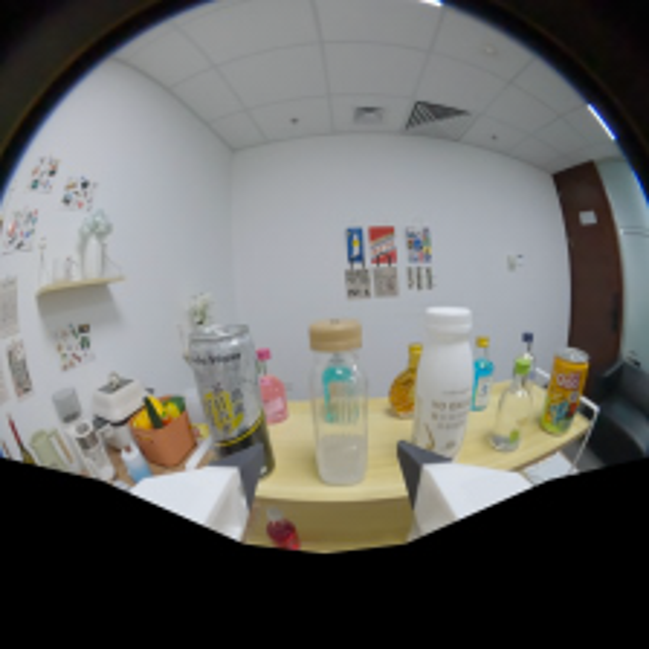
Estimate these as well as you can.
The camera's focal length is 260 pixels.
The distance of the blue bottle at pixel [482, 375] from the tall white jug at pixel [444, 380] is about 145 mm.
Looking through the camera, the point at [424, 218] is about 1823 mm away.
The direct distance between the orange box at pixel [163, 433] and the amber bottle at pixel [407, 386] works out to 658 mm.
